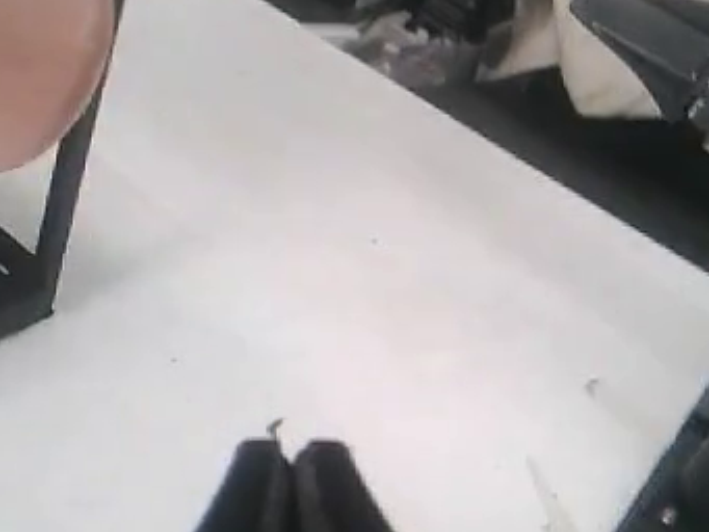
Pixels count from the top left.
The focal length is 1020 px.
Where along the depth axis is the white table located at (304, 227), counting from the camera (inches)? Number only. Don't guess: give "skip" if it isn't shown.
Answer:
25.6
